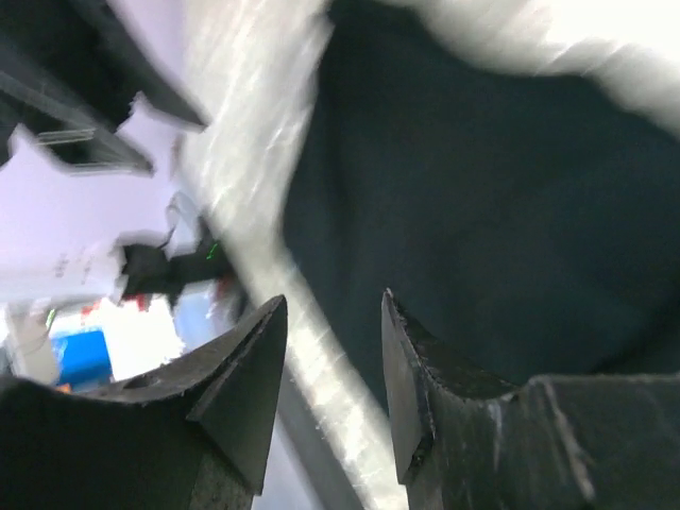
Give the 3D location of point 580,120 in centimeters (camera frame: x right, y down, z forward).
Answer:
(9.8, -5.6, 17.4)

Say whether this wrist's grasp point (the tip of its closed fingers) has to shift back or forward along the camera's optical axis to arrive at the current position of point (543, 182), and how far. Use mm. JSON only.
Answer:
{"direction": "forward", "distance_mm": 42}

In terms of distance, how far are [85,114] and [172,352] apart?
80.0cm

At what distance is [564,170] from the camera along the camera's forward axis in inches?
7.16

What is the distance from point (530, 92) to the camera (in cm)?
19.0

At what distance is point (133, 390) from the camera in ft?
0.218

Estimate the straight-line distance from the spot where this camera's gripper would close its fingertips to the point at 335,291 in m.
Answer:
0.230

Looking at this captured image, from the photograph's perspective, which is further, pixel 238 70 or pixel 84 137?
pixel 238 70

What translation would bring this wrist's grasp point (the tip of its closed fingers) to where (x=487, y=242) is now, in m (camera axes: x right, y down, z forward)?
(0.080, -0.024, 0.077)

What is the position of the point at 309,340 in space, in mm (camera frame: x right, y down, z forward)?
(-42, 94, 446)

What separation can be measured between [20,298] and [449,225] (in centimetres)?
50.6

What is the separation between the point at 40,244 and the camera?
2.454 feet

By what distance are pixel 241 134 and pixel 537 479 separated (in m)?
0.528

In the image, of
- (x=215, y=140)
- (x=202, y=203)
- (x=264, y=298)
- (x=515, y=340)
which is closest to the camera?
(x=515, y=340)

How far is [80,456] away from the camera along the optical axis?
0.140ft

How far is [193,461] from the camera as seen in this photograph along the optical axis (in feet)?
0.209

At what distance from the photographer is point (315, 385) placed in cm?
45.5

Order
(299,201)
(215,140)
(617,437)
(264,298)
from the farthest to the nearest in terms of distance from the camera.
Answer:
(215,140) → (264,298) → (299,201) → (617,437)

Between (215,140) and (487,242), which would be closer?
(487,242)

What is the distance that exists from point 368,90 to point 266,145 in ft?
0.666

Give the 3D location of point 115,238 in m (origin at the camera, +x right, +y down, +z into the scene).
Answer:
(-0.488, -0.030, 0.866)

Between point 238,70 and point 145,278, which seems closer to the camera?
point 238,70

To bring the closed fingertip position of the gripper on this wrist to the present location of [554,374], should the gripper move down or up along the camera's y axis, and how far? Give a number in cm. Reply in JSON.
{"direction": "down", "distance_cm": 4.2}

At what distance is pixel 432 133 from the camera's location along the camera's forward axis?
9.51 inches

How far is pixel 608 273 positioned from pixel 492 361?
8.7cm

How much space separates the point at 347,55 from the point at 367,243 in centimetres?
13.6

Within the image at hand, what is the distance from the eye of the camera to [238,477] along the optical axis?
0.286 feet
